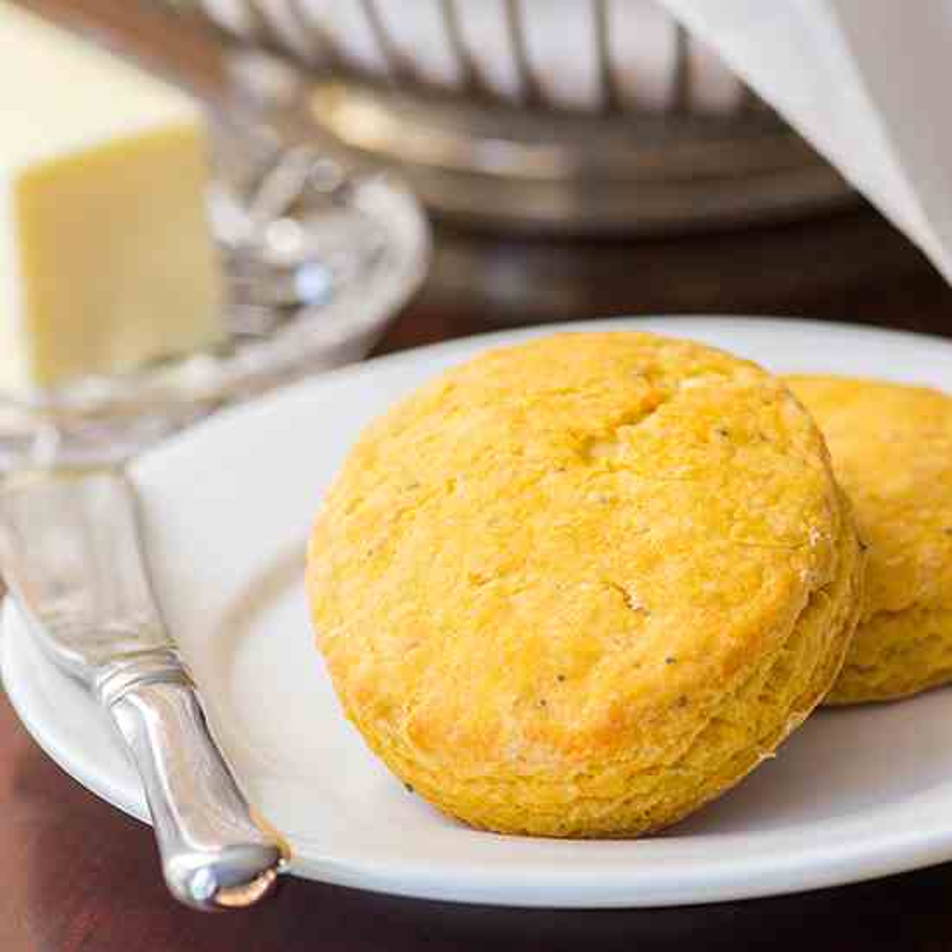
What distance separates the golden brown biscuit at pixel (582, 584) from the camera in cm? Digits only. 38.3
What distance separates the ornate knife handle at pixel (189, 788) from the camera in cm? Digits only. 37.5
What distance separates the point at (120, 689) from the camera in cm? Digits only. 40.3
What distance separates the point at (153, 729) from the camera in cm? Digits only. 39.0
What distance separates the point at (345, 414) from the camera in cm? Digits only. 49.7
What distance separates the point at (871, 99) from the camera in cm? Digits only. 46.5
